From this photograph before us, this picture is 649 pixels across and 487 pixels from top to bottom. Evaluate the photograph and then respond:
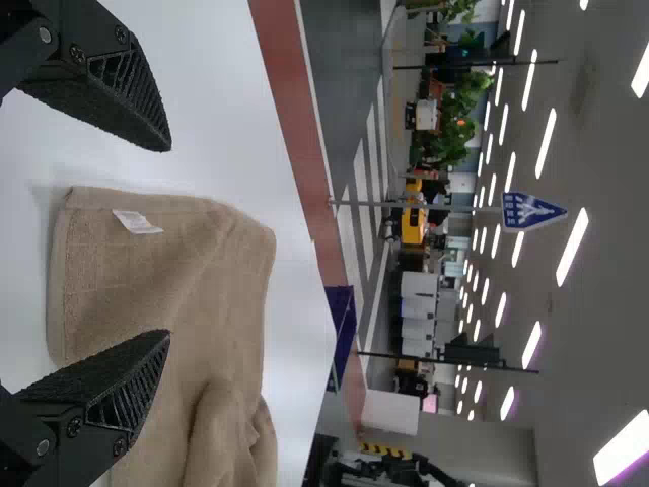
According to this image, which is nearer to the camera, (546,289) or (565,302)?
(565,302)

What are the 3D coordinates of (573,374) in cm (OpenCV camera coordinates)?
(297.9, 161.6, 470.7)

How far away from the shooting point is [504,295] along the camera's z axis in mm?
8904

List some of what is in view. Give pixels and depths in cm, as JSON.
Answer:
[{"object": "small white label", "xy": [137, 221], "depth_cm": 30.6}]

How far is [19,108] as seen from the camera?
21.8 cm

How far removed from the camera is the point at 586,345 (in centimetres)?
442.4

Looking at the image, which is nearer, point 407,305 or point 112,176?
point 112,176

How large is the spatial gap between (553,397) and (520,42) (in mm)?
7573

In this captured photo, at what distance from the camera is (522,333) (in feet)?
23.649

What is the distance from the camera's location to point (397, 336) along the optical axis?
9784 mm

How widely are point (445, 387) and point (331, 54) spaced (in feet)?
28.780

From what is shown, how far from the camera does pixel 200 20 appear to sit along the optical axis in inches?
14.22

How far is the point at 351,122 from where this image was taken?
14.946 ft

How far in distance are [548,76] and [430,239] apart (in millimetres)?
4521

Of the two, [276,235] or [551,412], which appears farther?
[551,412]

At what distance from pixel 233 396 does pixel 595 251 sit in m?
5.005

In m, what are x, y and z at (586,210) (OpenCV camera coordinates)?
(3.107, -0.344, 4.666)

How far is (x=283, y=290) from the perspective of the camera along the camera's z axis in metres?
0.600
